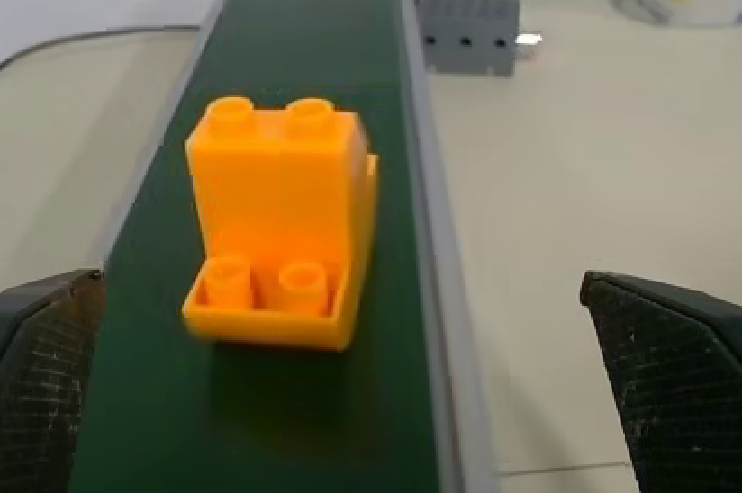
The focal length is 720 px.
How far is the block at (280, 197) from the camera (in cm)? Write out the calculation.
True span ≈ 4.6 cm
Edges: (277, 347), (283, 109)
Span in pixels = √((283 − 277)² + (347 − 109)²) = 238 px
Distance from the camera = focal length × true span ÷ span in pixels = 720 × 4.6 ÷ 238 = 13.9 cm
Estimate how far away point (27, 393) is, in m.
0.074
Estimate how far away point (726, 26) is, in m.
0.432
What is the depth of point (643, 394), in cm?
8.8
